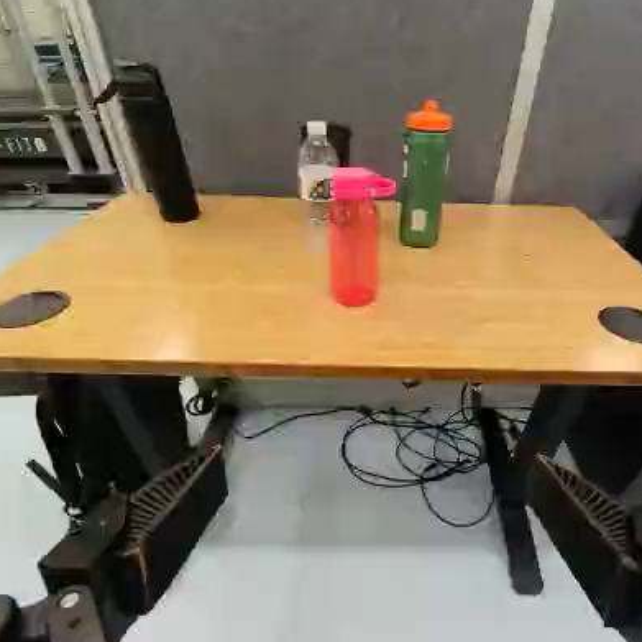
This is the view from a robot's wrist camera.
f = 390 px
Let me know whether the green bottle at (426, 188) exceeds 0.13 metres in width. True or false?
False
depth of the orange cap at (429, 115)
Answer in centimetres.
Around 59.6 centimetres
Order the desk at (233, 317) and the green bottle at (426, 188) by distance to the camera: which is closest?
The desk
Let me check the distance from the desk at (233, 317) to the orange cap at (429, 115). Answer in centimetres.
Around 42.4 centimetres
